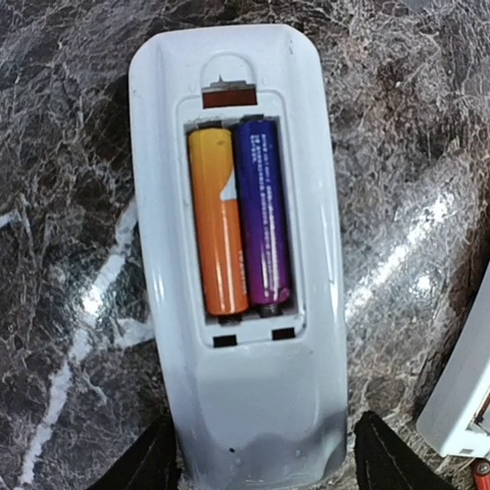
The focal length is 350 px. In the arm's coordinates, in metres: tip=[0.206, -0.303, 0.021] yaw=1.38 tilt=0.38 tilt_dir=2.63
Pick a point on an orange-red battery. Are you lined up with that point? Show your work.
Orange-red battery: at (211, 147)
Spot straight below the gripper: (266, 431)
Offset right in the picture ~ -0.012 m
Offset up in the picture ~ 0.077 m
Picture right, in the arm's axes = (cos(yaw), sin(yaw)) = (cos(1.38), sin(1.38)) = (0.190, 0.982)
Picture up, in the arm's axes = (-sin(yaw), cos(yaw)) = (-0.982, 0.190)
Move = offset right * picture right + offset up * picture up = -0.012 * (0.190, 0.982) + 0.077 * (-0.982, 0.190) = (-0.078, 0.003) m
Goal = tip + move = (0.206, -0.303) + (-0.078, 0.003) = (0.128, -0.300) m
Distance to move = sqrt((-0.078)**2 + 0.003**2) = 0.078 m
Lined up (within 0.02 m)? 0.078 >= 0.02, so no
